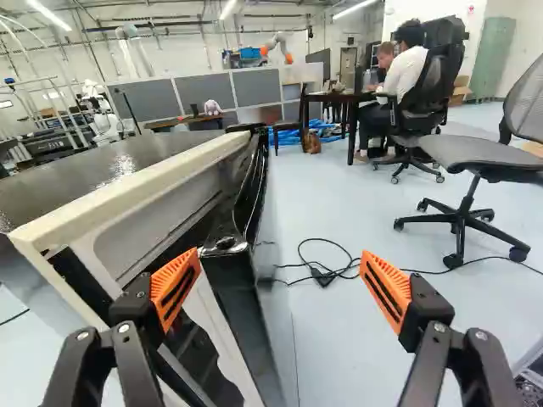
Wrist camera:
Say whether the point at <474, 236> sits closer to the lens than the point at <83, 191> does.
no
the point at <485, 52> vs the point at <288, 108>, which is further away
point at <485, 52>
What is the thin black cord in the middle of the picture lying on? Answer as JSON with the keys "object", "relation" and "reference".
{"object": "black cord", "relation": "on", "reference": "floor"}
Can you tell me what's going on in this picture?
A gripper with two orange-tipped fingers is held near a glossy black and white piece of equipment or furniture in a workshop-like room, where people sit at a dark table in the background among office chairs and robot arms.
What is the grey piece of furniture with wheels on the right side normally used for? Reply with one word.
Sitting
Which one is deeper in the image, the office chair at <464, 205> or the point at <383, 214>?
point at <383, 214>
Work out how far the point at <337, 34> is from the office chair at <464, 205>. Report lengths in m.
8.73
